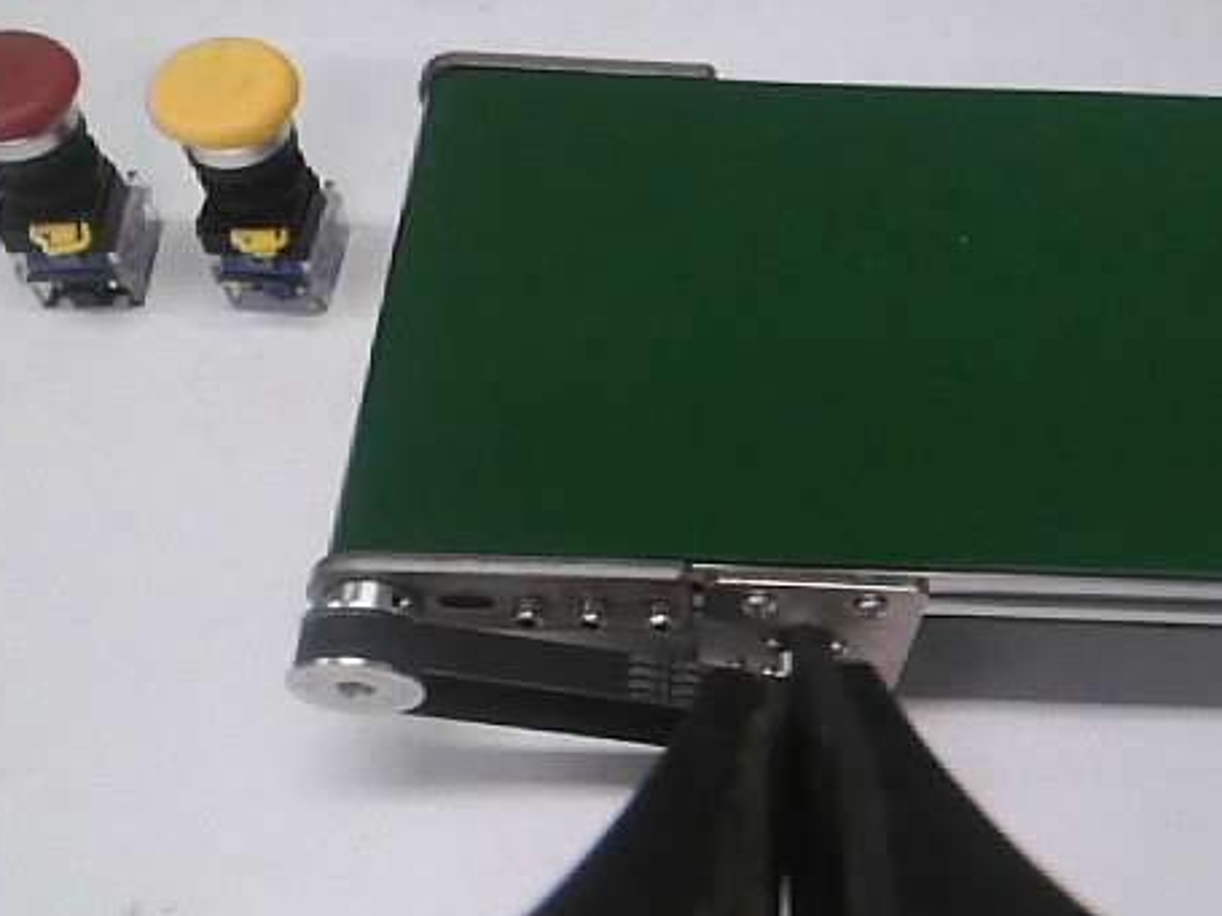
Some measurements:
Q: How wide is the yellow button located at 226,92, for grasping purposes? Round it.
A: ~4 centimetres.
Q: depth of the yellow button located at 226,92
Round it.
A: ~35 centimetres.
